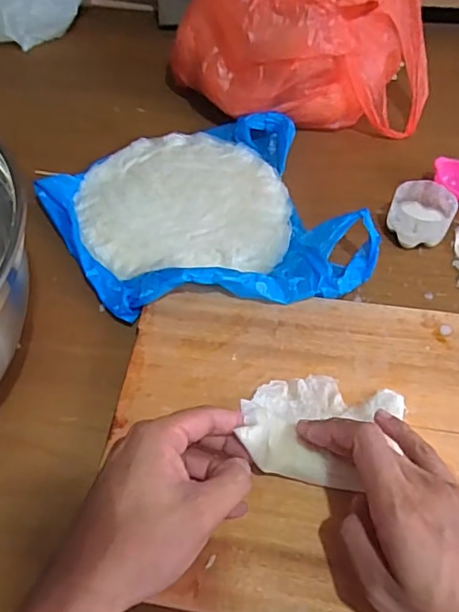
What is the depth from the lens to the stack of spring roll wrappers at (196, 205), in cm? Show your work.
Opposite edges: (74, 208), (290, 197)
Real size across the view: about 22.0 cm
Size in pixels = sqrt((290 - 74)^2 + (208 - 197)^2) = 216 px
Focal length: about 550 px
Depth = focal length * real size / size in pixels = 550 * 22.0 / 216 = 56.0 cm
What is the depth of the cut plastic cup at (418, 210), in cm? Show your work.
Opposite edges: (387, 214), (456, 214)
Real size across the view: about 6.6 cm
Size in pixels = 456 - 387 = 69 px
Depth = focal length * real size / size in pixels = 550 * 6.6 / 69 = 52.6 cm
